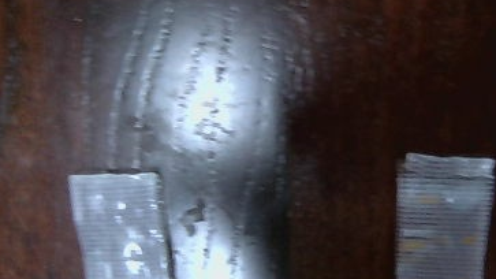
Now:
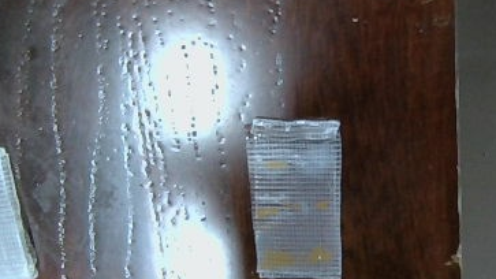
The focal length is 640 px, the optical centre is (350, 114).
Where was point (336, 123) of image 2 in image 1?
[491, 161]
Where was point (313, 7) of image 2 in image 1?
[480, 51]
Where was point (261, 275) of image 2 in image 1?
out of view
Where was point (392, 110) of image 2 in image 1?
out of view
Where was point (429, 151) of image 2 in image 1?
out of view
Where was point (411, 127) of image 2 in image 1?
out of view
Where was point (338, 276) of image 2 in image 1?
out of view
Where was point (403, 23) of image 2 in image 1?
out of view
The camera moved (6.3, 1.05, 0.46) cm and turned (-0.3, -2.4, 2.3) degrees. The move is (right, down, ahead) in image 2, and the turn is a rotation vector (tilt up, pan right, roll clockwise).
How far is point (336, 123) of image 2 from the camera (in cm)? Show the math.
Same point in image 1: (491, 161)
Lens distortion: small
With the camera's turn undone = (491, 161) rotated by (0.3, 2.4, -2.3) degrees = (521, 152)
Disparity in x = 521 - 336 = 185 px
Pixels from centre = 521 - 350 = 171 px
Depth = (focal length · move right - pixels from centre · move ahead) / disparity = (640 · 6.3 - 171 · 0.46) / 185 = (4032 - 78.66) / 185 = 3953.34 / 185 = 21.4 cm
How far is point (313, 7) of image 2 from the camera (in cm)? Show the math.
Same point in image 1: (480, 51)
Lens distortion: small
With the camera's turn undone = (480, 51) rotated by (0.3, 2.4, -2.3) degrees = (506, 41)
Disparity in x = 506 - 313 = 193 px
Pixels from centre = 506 - 350 = 156 px
Depth = (focal length · move right - pixels from centre · move ahead) / disparity = (640 · 6.3 - 156 · 0.46) / 193 = (4032 - 71.76) / 193 = 3960.24 / 193 = 20.5 cm
